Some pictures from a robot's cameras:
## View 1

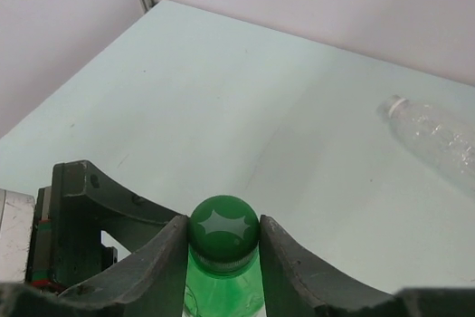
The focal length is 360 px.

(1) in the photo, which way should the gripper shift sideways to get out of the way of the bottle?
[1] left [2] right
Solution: 1
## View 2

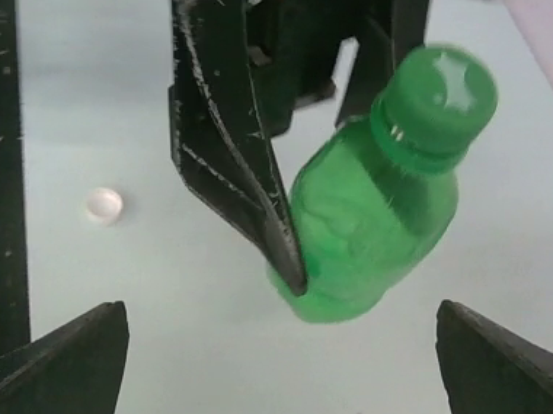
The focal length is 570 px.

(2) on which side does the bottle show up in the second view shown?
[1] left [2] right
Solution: 2
